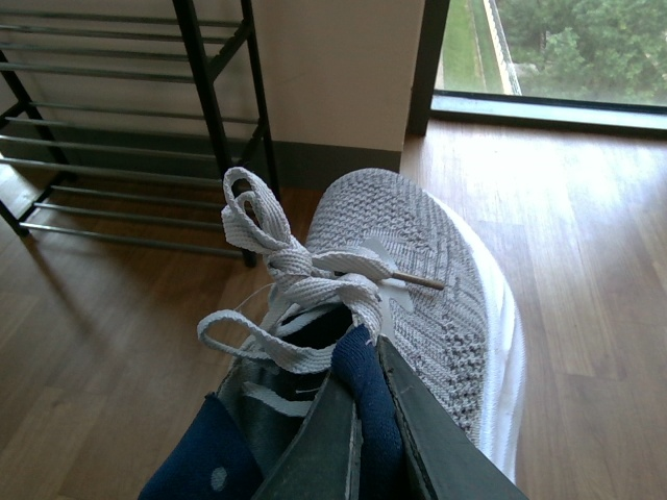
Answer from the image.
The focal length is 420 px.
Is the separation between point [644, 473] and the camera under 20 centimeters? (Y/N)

N

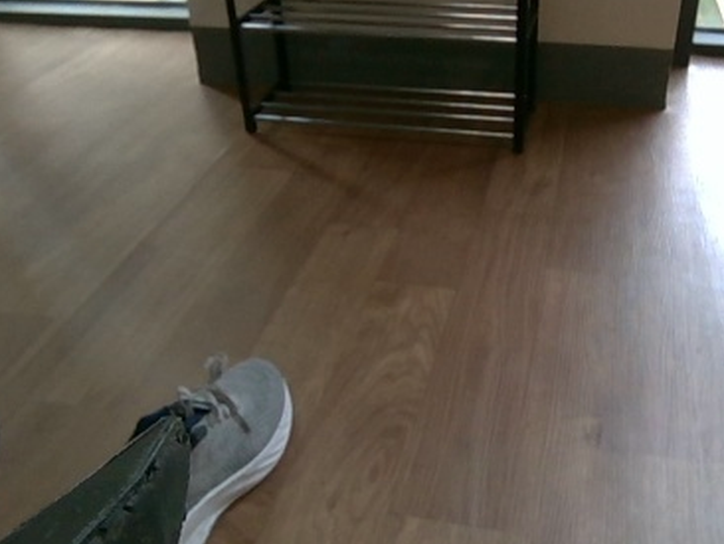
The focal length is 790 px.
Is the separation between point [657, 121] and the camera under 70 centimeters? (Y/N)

N

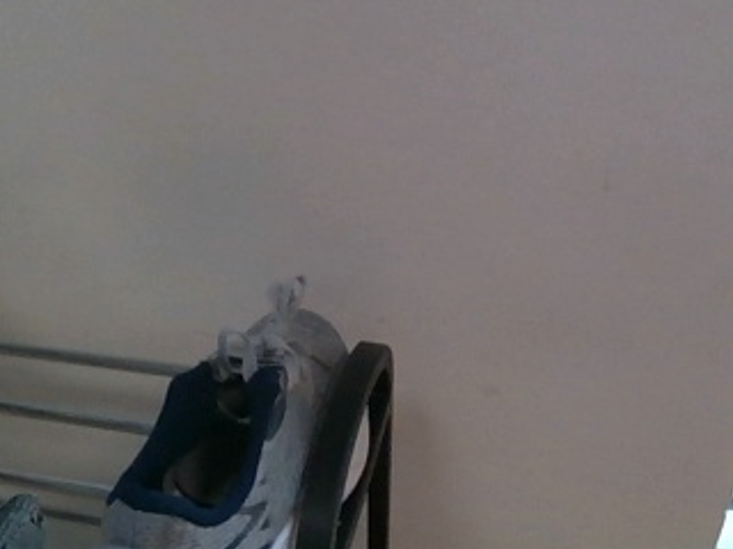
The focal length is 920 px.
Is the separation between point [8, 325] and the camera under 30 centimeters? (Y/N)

N

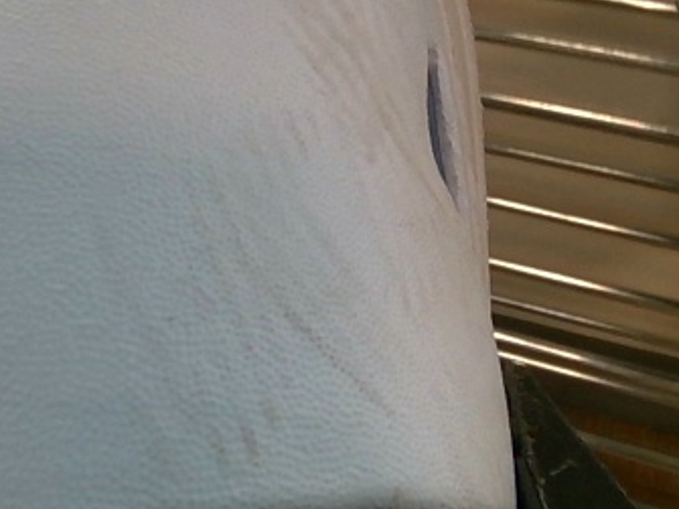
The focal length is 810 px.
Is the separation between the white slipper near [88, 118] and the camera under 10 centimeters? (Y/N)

Y

